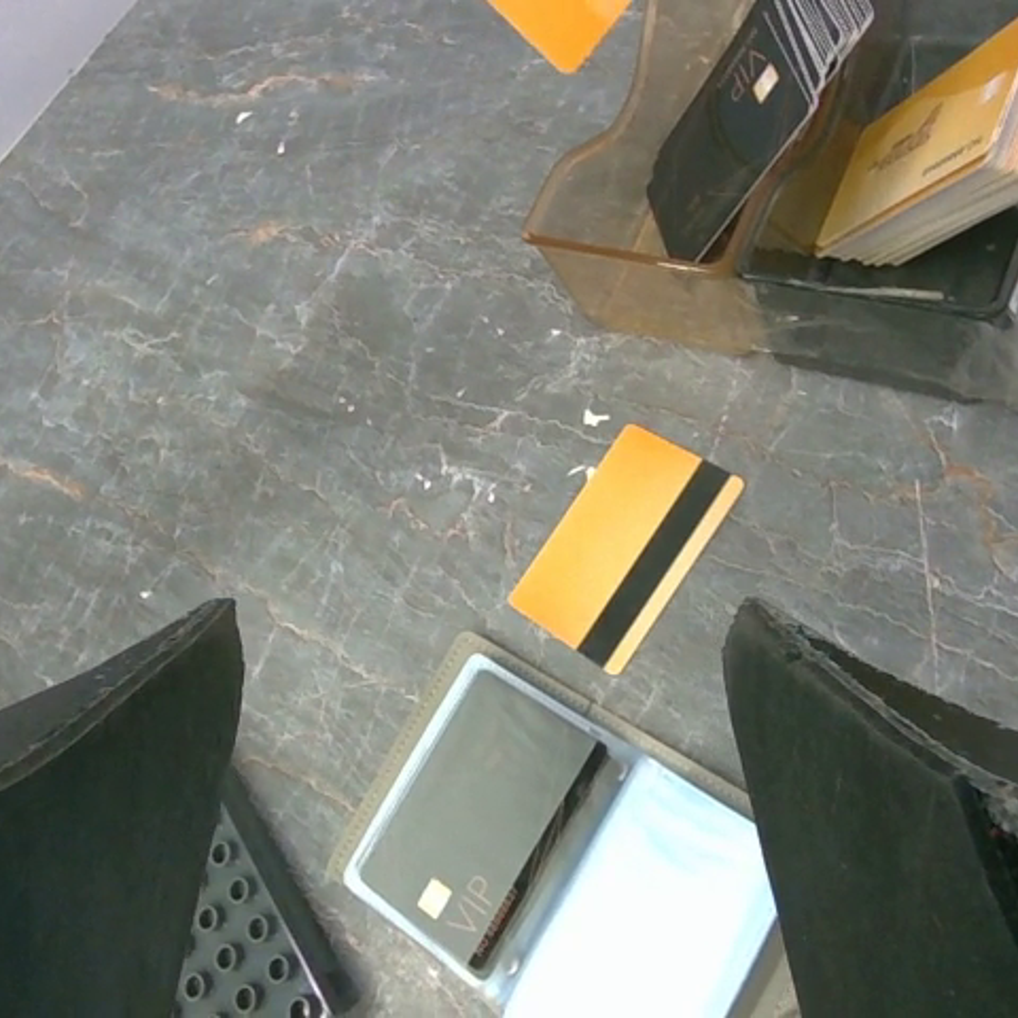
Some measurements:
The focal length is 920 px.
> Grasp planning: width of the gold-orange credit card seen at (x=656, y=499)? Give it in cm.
I'd estimate 5.2cm.
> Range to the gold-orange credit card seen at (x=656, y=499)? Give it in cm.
I'd estimate 34.4cm.
